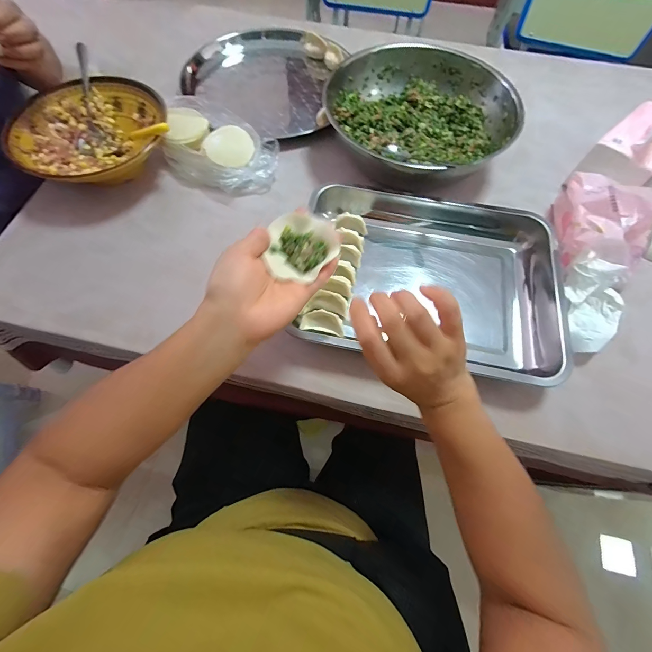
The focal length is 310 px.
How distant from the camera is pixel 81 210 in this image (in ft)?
1.758

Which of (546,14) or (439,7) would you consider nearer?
(546,14)

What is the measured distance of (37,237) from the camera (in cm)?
45.8

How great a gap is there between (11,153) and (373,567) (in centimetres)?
72.6

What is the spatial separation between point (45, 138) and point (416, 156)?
58.2cm

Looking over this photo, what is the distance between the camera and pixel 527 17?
3.321 ft

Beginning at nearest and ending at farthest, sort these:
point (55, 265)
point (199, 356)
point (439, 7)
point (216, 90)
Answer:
point (199, 356), point (55, 265), point (216, 90), point (439, 7)

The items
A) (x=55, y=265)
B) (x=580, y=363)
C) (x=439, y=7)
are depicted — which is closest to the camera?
(x=580, y=363)

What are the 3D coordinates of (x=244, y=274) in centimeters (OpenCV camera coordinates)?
(-7.0, -4.4, 26.4)

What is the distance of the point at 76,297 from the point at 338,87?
21.16 inches

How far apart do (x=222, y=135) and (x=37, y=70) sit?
329mm

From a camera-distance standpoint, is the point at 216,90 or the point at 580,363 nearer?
the point at 580,363

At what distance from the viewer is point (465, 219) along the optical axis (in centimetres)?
49.2

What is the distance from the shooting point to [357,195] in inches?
19.47

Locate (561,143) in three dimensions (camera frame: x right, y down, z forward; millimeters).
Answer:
(444, -343, 581)

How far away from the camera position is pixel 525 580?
0.796ft

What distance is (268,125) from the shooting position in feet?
1.884

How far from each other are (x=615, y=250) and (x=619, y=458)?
0.862 ft

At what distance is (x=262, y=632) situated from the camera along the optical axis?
19.2 centimetres

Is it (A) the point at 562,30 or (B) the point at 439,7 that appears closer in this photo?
(A) the point at 562,30

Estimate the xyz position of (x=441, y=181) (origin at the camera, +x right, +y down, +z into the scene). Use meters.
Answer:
(0.201, -0.252, 0.538)

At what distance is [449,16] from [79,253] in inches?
69.61

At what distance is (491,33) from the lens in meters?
1.285
